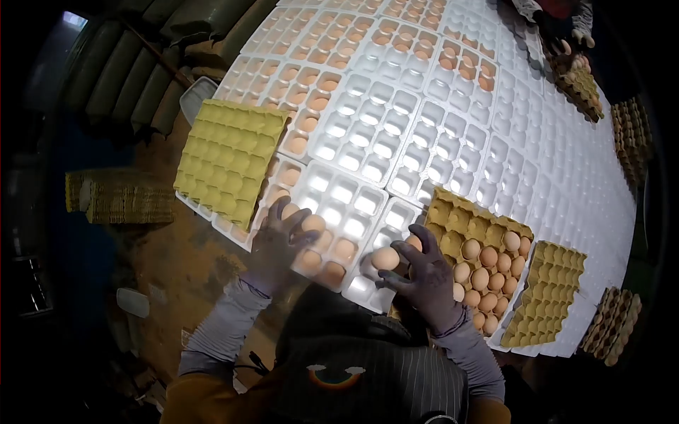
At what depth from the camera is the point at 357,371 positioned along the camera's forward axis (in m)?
0.195

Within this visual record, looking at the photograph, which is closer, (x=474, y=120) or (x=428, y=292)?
(x=428, y=292)

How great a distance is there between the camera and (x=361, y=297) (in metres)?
0.455

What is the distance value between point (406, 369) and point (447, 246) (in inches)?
10.86

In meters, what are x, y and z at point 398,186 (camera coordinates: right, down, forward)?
(0.159, -0.051, 0.483)

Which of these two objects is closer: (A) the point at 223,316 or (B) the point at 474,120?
(A) the point at 223,316

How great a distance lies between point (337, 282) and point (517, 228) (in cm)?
44.5

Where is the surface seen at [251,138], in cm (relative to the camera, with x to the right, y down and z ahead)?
(-18.6, -16.7, 47.2)

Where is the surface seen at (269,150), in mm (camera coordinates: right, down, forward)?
(-132, -127, 448)

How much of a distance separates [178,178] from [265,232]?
39.1cm

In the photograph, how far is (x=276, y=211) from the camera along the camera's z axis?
35.9 cm

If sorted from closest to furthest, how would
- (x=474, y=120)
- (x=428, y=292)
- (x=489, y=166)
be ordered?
(x=428, y=292), (x=474, y=120), (x=489, y=166)

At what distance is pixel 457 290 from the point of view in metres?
0.363

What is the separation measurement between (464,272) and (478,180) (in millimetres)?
202

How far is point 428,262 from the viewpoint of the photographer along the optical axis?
27.3 cm

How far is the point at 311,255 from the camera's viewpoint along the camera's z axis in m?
0.478

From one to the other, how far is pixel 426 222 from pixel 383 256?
11.7 cm

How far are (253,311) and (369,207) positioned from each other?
1.076 feet

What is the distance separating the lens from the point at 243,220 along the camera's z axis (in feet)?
1.502

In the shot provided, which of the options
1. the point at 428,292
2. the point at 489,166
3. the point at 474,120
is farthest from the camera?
the point at 489,166

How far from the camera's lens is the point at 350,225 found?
1.635 ft

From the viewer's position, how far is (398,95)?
46.0 cm
